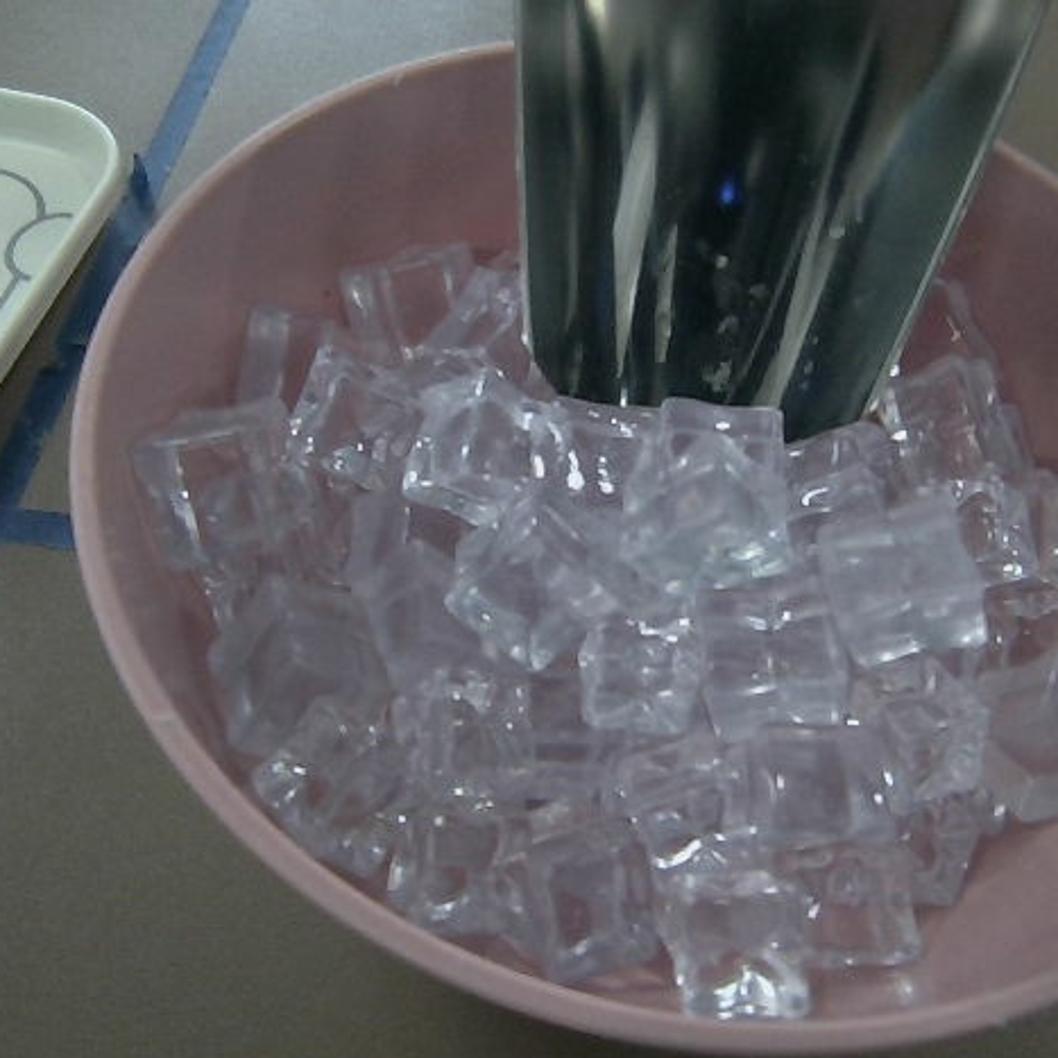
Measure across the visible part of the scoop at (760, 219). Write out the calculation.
Real size ≈ 8.2 cm
Edges: (524, 219), (959, 219)
Size in the image = 959 - 524 = 435 px
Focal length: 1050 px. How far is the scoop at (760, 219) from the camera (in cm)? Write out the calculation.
Distance from the camera = focal length · real size / size in the image = 1050 · 8.2 / 435 = 19.8 cm
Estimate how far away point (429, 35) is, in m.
0.387
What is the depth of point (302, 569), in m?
0.189
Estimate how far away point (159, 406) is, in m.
0.180
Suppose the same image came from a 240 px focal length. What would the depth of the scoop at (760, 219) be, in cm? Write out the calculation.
Distance from the camera = focal length · real size / size in the image = 240 · 8.2 / 435 = 4.5 cm
